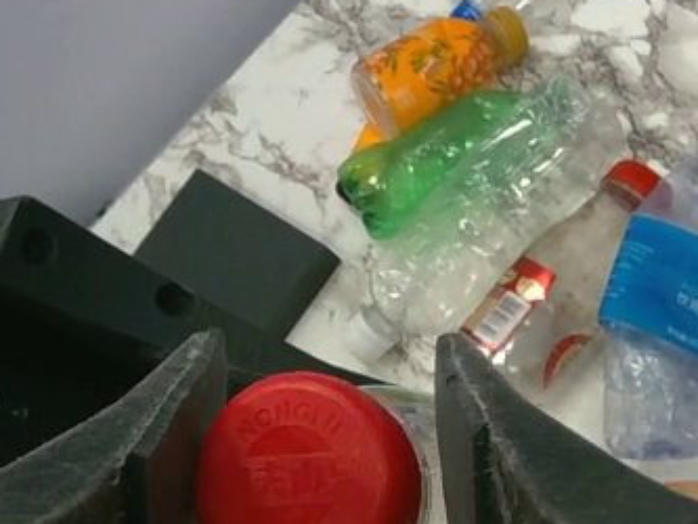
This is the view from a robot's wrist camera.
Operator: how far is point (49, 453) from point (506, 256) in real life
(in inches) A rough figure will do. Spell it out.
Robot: sixteen inches
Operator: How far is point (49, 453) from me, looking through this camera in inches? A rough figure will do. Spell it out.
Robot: four inches
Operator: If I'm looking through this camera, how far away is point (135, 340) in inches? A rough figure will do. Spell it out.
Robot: seven inches
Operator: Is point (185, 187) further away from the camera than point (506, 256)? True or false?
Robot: true
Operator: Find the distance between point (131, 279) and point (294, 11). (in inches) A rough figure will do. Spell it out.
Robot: twenty-three inches
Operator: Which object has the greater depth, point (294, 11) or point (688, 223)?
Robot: point (294, 11)
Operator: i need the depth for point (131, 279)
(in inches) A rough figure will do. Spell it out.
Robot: seven inches
